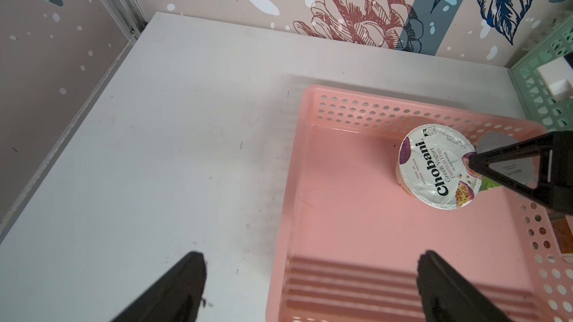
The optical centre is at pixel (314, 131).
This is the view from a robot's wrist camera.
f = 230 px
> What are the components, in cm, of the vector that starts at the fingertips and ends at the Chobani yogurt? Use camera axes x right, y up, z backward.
15.1, -0.3, -18.6
